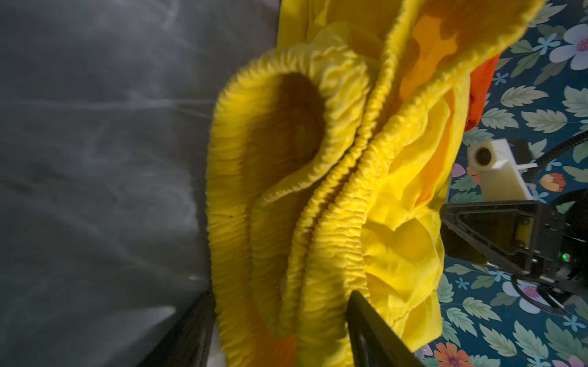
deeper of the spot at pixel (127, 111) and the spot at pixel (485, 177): the spot at pixel (485, 177)
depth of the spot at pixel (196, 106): 8 centimeters
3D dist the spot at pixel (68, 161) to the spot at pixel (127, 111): 2 centimeters
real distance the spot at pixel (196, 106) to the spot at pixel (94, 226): 5 centimeters
